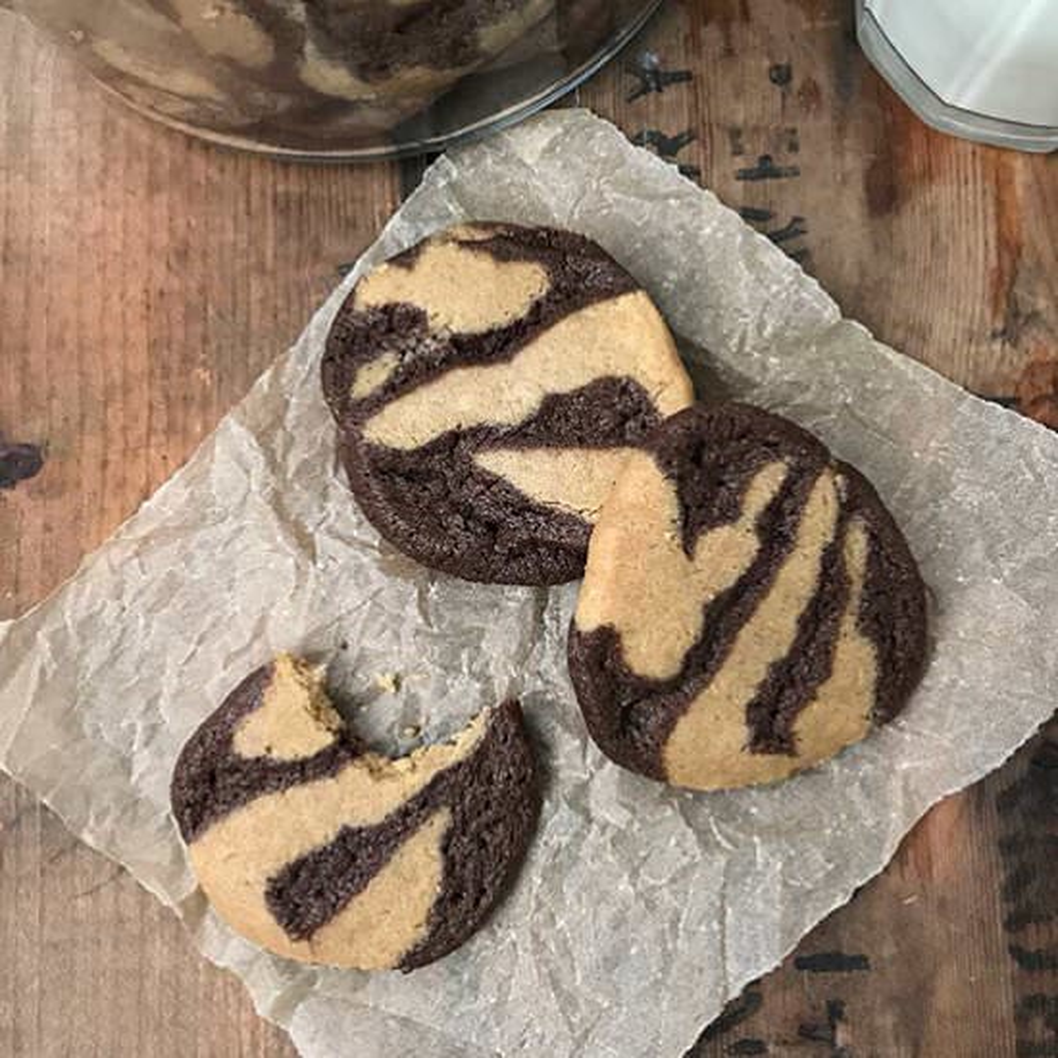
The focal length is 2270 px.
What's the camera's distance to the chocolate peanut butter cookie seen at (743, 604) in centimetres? 44.6
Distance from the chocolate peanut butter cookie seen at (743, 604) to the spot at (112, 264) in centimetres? 15.0
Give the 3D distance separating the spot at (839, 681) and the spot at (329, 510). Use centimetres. 11.0
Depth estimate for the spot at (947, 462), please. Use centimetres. 46.3
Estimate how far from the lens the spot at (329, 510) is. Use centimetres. 46.7
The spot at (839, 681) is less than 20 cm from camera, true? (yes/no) no
